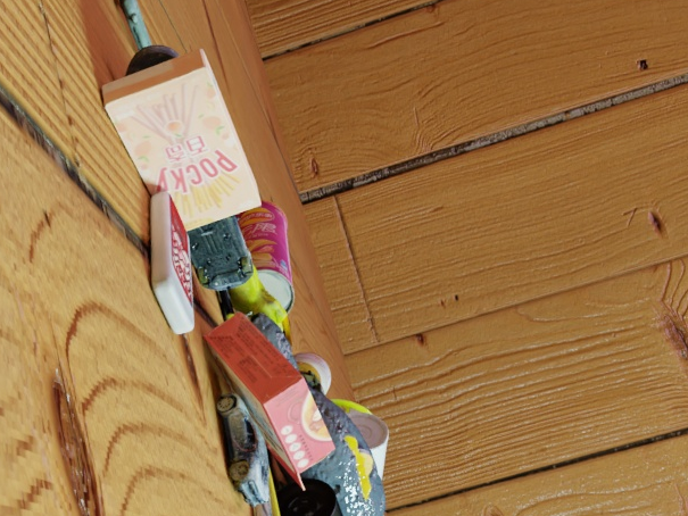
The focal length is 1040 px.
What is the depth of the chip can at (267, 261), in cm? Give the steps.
Edges: (255, 208), (292, 309)
Actual span across the view: about 12.9 cm
Span in the image = sqrt((292 - 255)^2 + (309 - 208)^2) = 108 px
Depth = focal length * actual span / span in the image = 1040 * 12.9 / 108 = 124.2 cm
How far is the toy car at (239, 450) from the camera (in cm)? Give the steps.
Edges: (235, 394), (254, 507)
Actual span across the view: about 9.7 cm
Span in the image = sqrt((254 - 235)^2 + (507 - 394)^2) = 115 px
Depth = focal length * actual span / span in the image = 1040 * 9.7 / 115 = 87.7 cm
